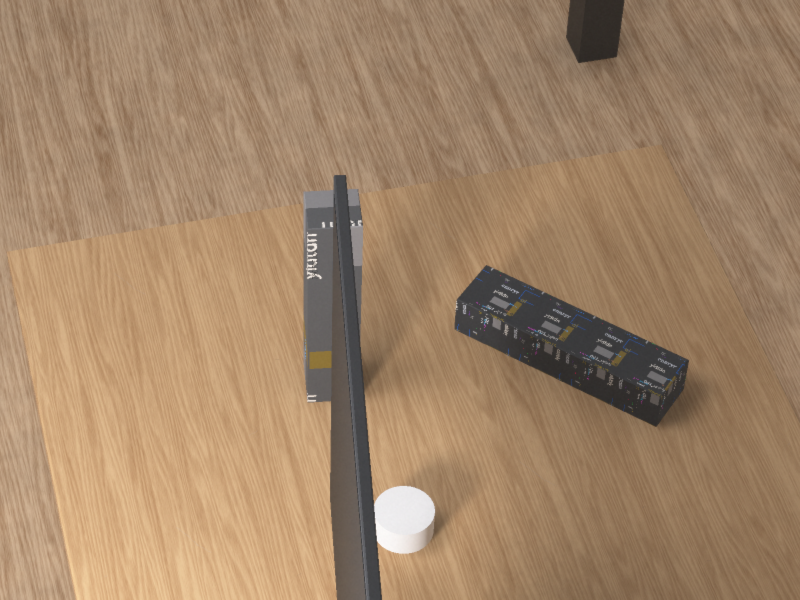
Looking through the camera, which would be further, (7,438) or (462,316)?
(7,438)

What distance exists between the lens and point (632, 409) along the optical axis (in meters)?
1.868

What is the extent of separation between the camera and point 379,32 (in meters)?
3.491

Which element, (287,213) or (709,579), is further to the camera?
(287,213)

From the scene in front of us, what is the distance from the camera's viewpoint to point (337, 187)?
4.722 ft

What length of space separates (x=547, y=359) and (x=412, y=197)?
24.0 cm

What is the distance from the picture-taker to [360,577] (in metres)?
1.279

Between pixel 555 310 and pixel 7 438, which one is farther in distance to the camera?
pixel 7 438

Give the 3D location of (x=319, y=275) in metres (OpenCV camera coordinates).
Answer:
(-0.063, -0.019, 1.760)

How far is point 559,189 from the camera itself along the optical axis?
2.056 metres

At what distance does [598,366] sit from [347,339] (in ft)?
1.786

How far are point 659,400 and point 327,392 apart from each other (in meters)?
0.275

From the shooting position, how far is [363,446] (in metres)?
1.294

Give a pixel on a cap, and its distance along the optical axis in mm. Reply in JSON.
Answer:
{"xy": [404, 519], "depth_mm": 1762}

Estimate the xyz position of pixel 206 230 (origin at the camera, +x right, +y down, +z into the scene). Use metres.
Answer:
(-0.173, -0.062, 2.007)

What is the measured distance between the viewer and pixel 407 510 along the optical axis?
176.8 cm

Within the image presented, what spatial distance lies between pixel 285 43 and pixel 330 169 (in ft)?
0.949

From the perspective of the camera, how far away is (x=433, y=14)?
138.77 inches
